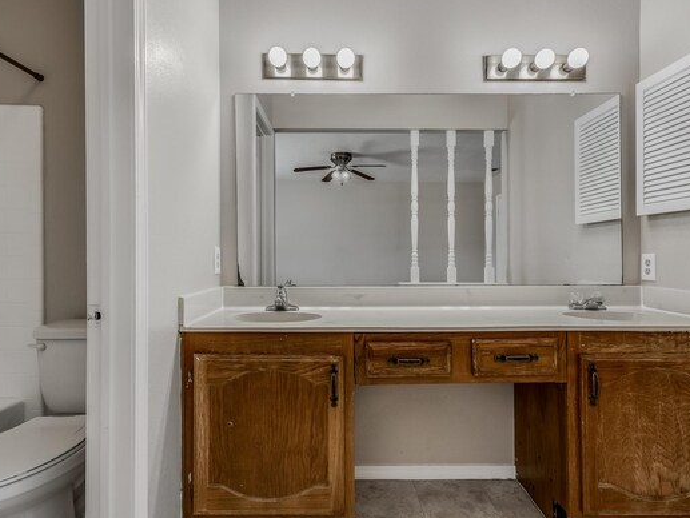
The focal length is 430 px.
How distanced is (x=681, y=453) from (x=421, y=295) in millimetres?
1167

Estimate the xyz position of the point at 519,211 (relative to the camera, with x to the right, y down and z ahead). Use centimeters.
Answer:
(88, -24, 217)

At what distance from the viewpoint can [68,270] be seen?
2001 mm

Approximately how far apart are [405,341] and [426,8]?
168 cm

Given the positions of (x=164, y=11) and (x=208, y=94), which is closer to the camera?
(x=164, y=11)

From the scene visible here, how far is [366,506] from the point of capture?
1.90m

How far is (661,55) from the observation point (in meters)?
2.05

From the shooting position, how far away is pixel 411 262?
7.09 ft

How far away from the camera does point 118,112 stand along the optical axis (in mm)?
1277

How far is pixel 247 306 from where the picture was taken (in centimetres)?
215

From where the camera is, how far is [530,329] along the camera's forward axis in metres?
1.63

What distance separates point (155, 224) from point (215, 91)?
3.27ft

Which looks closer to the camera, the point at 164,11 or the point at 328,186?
the point at 164,11

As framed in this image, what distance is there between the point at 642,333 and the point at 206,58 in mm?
2134

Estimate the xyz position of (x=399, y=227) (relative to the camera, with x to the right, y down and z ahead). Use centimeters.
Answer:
(27, -16, 216)

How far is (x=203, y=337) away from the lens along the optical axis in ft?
5.23

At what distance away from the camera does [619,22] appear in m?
2.20

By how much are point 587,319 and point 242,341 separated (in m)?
1.45

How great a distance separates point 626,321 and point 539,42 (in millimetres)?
1446

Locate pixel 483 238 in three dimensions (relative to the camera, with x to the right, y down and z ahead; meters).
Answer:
(0.69, -0.10, 2.15)

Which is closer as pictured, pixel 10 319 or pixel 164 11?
pixel 164 11
